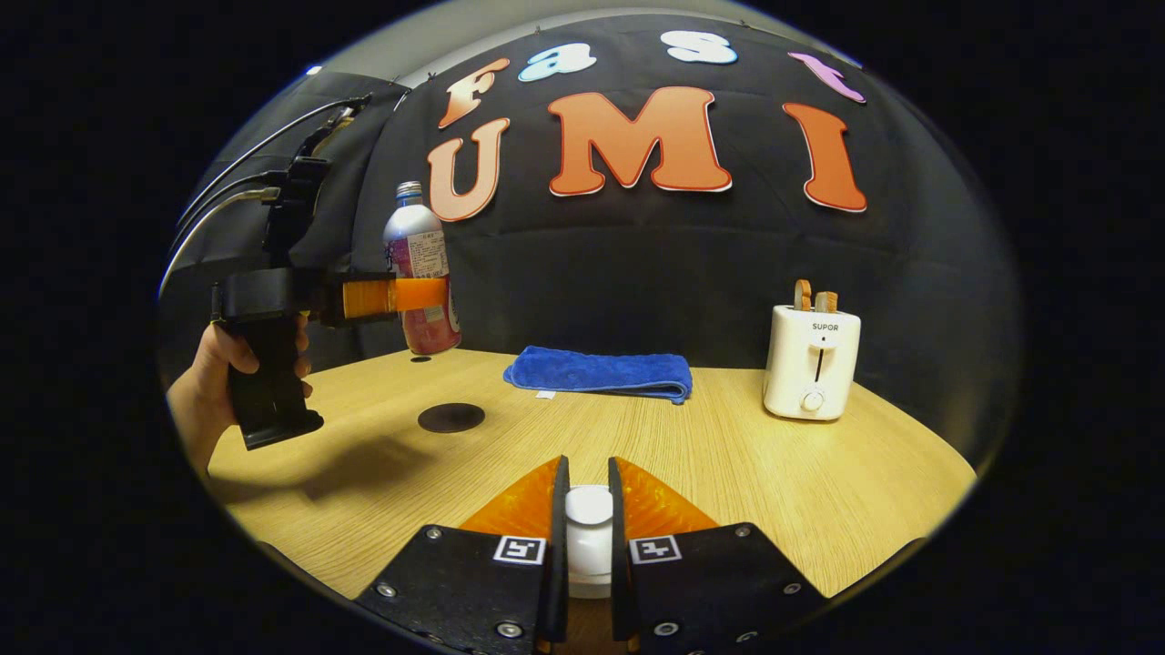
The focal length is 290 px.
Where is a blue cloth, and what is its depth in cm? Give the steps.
Position in the image: (653, 376)
Edge pixels: (514, 362), (691, 381)
Apparent size = √((691 - 514)² + (381 - 362)²) = 178 px
Physical size ≈ 33.2 cm
Distance from the camera = focal length · physical size / apparent size = 290 · 33.2 / 178 = 54.1 cm
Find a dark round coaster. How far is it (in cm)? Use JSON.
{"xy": [450, 417], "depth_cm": 37.9}
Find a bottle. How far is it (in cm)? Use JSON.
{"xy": [434, 333], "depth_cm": 25.0}
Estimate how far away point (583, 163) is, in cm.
50.7
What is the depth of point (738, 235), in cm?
45.7
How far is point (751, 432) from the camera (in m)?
0.311
